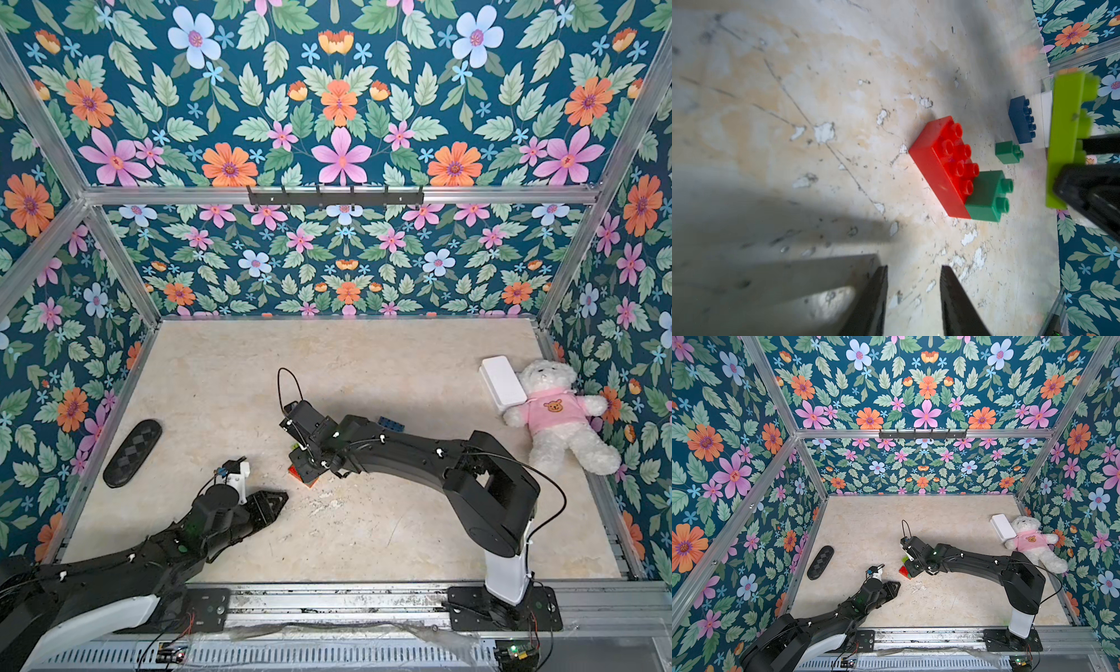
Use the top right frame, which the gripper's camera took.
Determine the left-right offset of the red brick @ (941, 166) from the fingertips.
Right 1.5 cm
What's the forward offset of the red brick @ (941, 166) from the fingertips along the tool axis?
About 3.8 cm
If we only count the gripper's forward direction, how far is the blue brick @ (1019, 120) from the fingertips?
About 21.8 cm
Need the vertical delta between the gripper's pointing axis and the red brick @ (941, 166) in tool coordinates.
Up 3.9 cm
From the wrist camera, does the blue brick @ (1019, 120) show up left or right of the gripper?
Right
